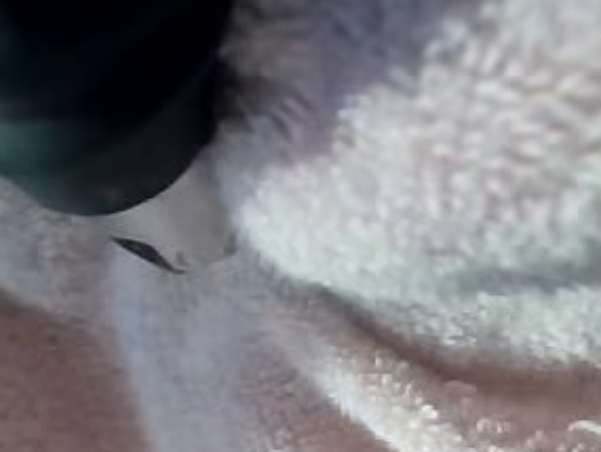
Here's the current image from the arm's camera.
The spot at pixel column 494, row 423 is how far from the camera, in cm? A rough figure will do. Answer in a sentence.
Measured from the camera, the spot at pixel column 494, row 423 is 9 cm away.
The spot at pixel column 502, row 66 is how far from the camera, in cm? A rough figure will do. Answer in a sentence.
Measured from the camera, the spot at pixel column 502, row 66 is 7 cm away.
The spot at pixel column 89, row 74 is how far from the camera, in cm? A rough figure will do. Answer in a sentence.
Measured from the camera, the spot at pixel column 89, row 74 is 6 cm away.
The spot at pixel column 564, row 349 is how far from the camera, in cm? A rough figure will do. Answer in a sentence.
Measured from the camera, the spot at pixel column 564, row 349 is 8 cm away.
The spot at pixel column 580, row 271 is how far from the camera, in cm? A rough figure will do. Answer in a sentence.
Measured from the camera, the spot at pixel column 580, row 271 is 8 cm away.
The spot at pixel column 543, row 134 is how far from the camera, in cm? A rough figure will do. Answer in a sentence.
Measured from the camera, the spot at pixel column 543, row 134 is 7 cm away.
